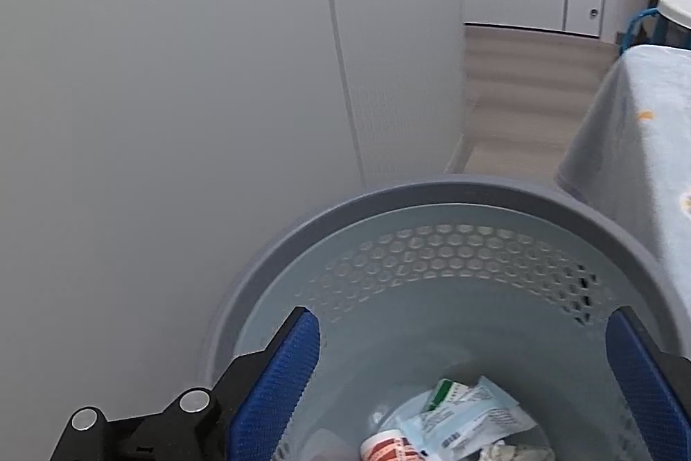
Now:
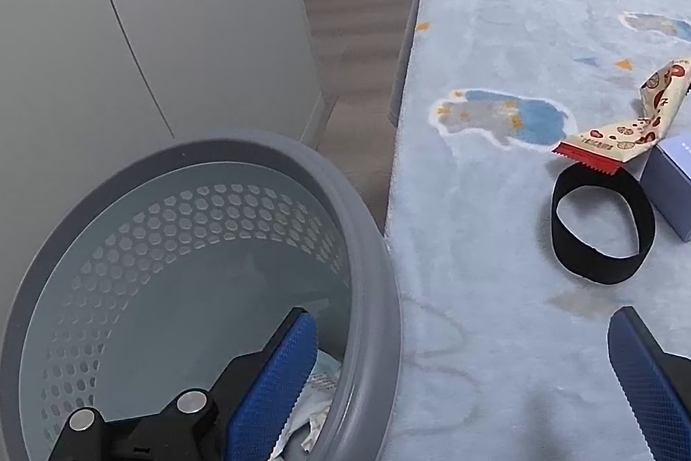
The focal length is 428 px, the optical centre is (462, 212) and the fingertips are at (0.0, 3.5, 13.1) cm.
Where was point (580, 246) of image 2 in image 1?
out of view
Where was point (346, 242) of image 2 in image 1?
[670, 307]
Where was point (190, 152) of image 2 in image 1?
[483, 191]
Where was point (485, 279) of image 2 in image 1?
out of view
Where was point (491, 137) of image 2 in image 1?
out of view
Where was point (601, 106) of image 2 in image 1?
out of view
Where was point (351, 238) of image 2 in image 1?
[674, 305]
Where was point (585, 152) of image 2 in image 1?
out of view
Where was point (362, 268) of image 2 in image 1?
[686, 329]
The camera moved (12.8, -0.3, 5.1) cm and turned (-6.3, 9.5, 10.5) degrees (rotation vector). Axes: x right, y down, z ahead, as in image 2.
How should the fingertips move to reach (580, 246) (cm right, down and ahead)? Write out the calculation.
Same point in image 1: out of view, so can't triangulate
Depth by eye ≈ 17.8 cm
Right of the camera = (x - centre x) · depth / focal length = (580 - 462) · 17.8 / 428 = 4.9 cm
Down from the camera = (y - centre y) · depth / focal length = (246 - 212) · 17.8 / 428 = 1.4 cm
From the fingertips = (right, down, depth) - fingertips = (4.9, 1.4, 17.8) - (0.0, 3.5, 13.1) = (4.9, -2.1, 4.7) cm
If I closed now, would that point be between the fingertips? no
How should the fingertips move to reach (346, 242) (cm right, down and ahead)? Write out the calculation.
Same point in image 1: (670, 307)
Lens distortion: too large to triangulate
Depth by eye ≈ 17.4 cm
Right of the camera ≈ -4.9 cm
Down from the camera ≈ 1.3 cm
From the fingertips = (right, down, depth) - fingertips = (-4.9, 1.3, 17.4) - (0.0, 3.5, 13.1) = (-4.9, -2.2, 4.3) cm
If I closed now, would that point be between the fingertips? no
